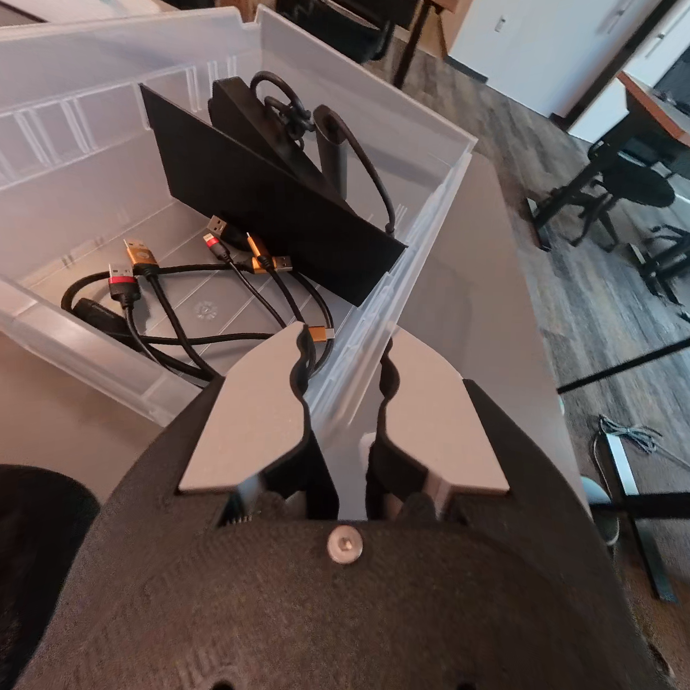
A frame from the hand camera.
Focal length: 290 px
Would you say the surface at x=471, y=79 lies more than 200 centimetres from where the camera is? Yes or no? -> yes
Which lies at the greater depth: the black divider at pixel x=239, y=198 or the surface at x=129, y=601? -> the black divider at pixel x=239, y=198
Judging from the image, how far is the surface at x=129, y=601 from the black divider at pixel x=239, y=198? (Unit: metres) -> 0.214 metres
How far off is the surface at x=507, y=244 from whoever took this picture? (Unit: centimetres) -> 38.6 centimetres
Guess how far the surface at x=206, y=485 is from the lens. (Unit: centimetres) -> 6.3 centimetres
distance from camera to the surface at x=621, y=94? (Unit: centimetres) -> 325.5 centimetres
